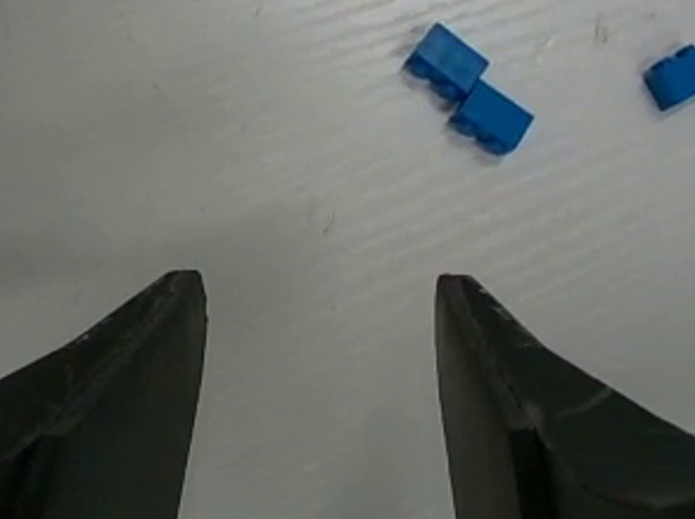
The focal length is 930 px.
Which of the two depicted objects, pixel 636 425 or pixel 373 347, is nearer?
pixel 636 425

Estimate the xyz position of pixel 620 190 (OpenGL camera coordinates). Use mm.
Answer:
(66, 17, -222)

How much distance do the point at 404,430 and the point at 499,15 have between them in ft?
0.33

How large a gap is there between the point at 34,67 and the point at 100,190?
30 mm

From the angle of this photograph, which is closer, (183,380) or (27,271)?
(183,380)

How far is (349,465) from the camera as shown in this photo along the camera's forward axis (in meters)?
0.20

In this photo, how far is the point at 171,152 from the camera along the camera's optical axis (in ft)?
0.67

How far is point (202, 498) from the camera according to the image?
0.648 feet

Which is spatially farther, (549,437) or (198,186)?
(198,186)

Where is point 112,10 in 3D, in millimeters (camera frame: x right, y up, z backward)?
(-52, 55, -203)

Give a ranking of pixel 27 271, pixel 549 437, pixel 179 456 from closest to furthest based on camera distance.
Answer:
pixel 549 437, pixel 179 456, pixel 27 271

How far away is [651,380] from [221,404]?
0.10 metres

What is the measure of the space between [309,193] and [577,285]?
0.07 m

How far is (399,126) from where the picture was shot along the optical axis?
213mm

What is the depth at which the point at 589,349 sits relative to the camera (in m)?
0.22

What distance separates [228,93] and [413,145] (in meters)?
0.04

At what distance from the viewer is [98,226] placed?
19.9 cm

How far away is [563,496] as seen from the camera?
6.8 centimetres

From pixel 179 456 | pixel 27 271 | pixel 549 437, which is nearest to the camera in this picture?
pixel 549 437

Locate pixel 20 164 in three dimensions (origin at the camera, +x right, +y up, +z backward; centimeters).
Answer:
(-6.9, 2.0, -19.7)

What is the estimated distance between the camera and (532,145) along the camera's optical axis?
0.22m

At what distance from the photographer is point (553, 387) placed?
0.10 m
